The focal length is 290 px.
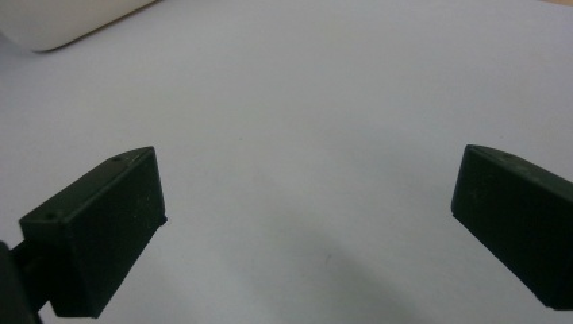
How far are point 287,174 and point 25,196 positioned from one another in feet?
0.575

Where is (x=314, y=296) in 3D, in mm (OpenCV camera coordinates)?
(14, 63, 139)

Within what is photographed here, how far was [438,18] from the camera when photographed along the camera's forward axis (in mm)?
282

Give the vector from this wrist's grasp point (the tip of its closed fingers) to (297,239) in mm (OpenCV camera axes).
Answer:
(-2, 33, 45)

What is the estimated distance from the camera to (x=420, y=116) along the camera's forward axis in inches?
7.99

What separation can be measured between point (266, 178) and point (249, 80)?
4.14 inches

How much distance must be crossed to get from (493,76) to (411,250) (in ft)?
0.539

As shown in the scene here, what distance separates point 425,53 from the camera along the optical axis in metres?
0.249

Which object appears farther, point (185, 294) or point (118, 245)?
point (185, 294)

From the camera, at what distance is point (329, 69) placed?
0.246 m

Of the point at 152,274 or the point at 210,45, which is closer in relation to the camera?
the point at 152,274

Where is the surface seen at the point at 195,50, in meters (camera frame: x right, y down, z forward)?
(-0.088, -0.110, 0.287)

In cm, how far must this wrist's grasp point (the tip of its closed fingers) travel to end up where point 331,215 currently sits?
5.8

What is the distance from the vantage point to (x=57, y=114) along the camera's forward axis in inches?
9.68

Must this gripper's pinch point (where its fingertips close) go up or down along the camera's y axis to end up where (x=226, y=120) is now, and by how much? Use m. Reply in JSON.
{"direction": "up", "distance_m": 0.040}

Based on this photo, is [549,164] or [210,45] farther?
[210,45]

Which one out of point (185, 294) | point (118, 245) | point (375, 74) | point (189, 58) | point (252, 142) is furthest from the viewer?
point (189, 58)

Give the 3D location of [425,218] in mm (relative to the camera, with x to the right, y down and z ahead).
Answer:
(75, 30, 156)

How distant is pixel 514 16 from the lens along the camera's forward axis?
0.271 meters

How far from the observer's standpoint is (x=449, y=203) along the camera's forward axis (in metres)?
0.161

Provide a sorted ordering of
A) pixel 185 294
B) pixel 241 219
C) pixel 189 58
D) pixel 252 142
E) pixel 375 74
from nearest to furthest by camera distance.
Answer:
pixel 185 294 → pixel 241 219 → pixel 252 142 → pixel 375 74 → pixel 189 58

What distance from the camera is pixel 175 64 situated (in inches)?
10.86

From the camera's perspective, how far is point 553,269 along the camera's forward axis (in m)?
0.065

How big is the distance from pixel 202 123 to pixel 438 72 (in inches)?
7.45

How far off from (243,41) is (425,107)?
0.594ft

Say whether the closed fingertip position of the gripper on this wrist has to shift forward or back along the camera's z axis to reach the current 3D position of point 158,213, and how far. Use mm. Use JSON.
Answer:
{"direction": "back", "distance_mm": 26}

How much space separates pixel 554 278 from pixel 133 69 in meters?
0.317
